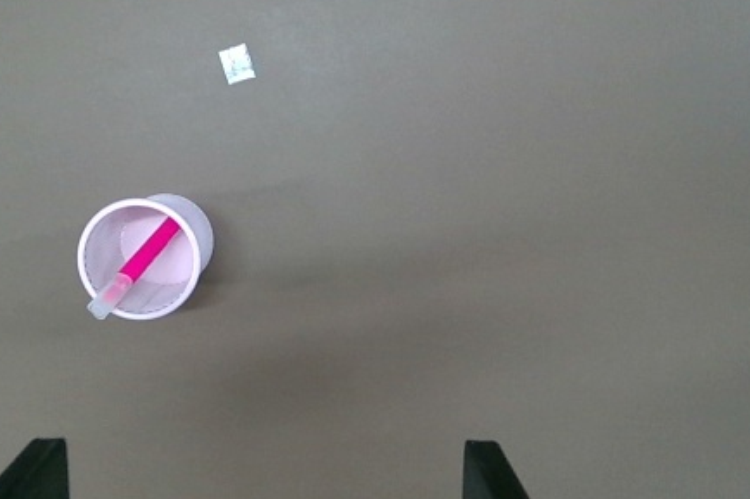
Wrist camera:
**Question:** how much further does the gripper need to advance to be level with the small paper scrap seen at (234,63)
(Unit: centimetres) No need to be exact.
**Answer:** 42 cm

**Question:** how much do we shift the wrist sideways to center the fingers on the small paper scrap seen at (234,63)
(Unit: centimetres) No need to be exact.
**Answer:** 6 cm left

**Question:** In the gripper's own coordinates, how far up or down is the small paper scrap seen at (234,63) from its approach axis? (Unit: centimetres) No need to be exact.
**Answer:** 14 cm up

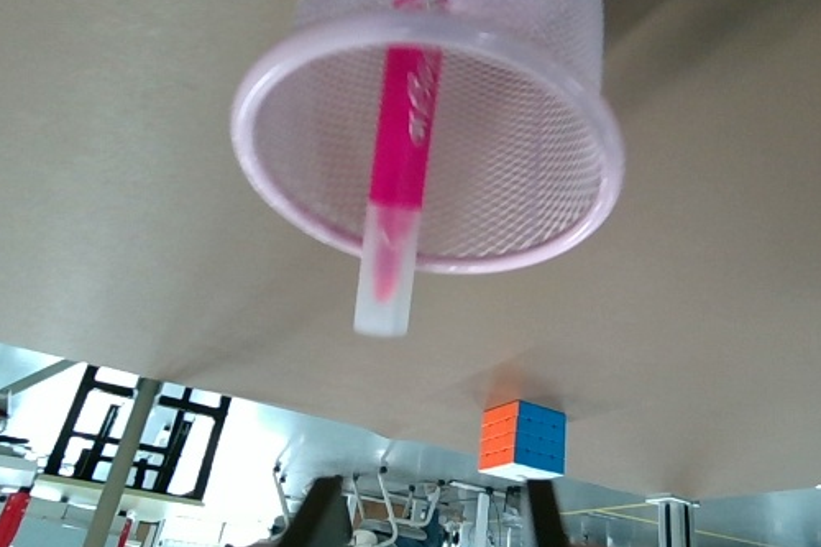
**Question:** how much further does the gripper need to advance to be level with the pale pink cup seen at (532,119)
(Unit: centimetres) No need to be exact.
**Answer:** 3 cm

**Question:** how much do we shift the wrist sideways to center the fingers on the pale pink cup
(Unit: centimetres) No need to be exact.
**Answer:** 3 cm right

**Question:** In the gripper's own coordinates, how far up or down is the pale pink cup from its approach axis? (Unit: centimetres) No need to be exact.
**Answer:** 11 cm up

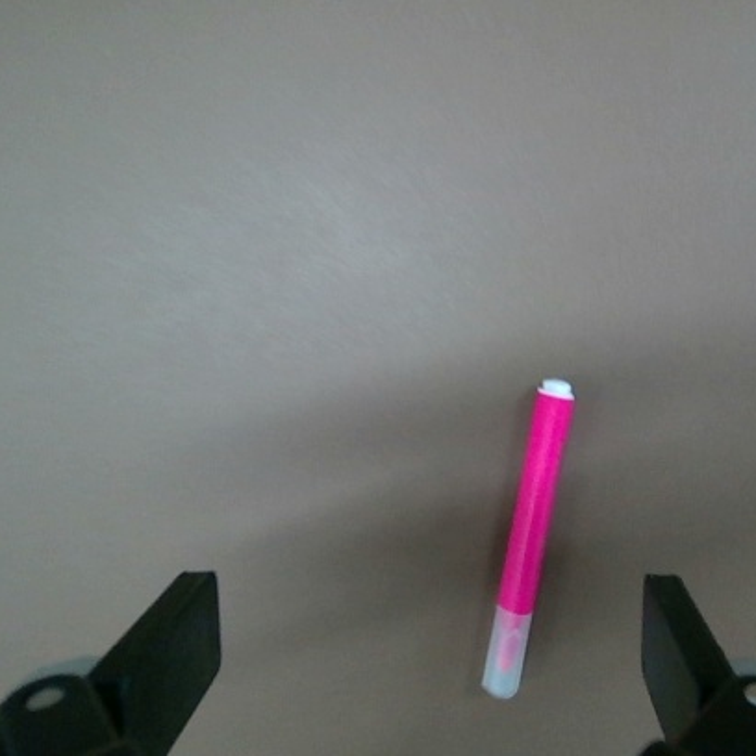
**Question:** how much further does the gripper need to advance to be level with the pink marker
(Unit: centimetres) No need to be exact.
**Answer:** 13 cm

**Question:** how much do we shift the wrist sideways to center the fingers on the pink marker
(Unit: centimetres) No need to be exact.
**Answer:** 3 cm right

